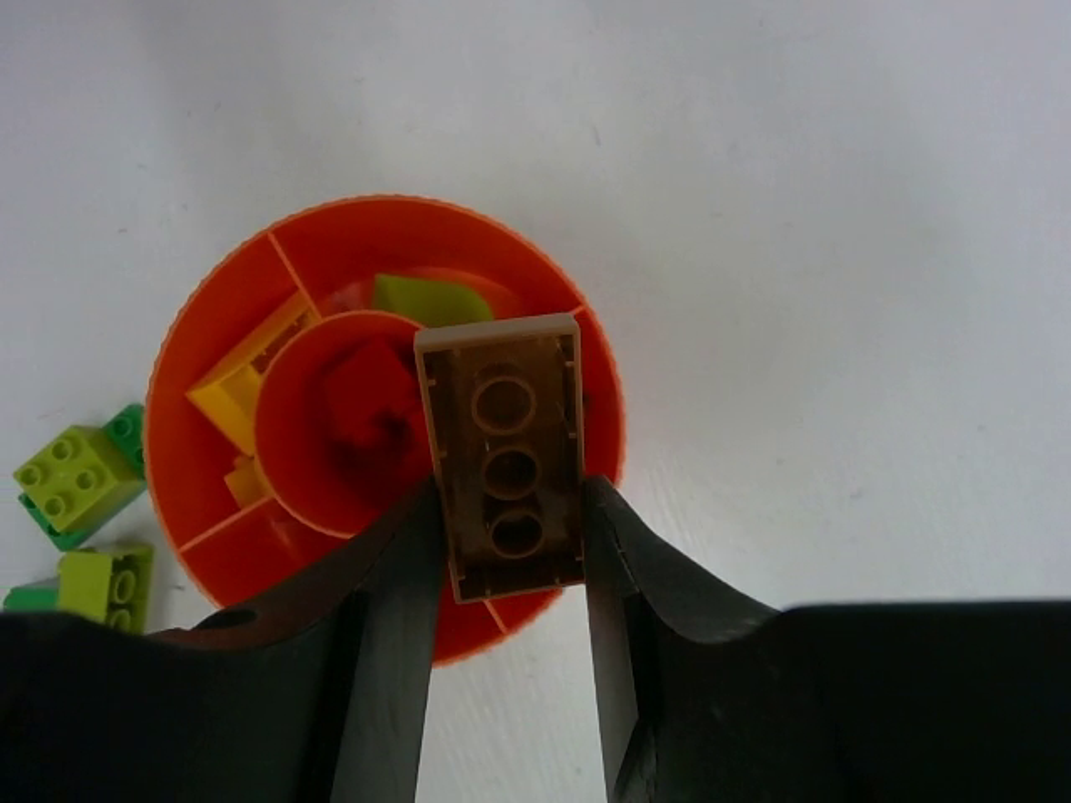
> What's the actual width across the brown lego at pixel (499, 380)? Roughly is fine.
Approx. 3cm
> Give me the direct distance from the lime brick at pixel (79, 477) to the brown lego at pixel (499, 380). Roughly is fine.
Approx. 23cm
> Of the brown lego at pixel (499, 380) and the lime brick at pixel (79, 477), which sits deeper in the scene?
The lime brick
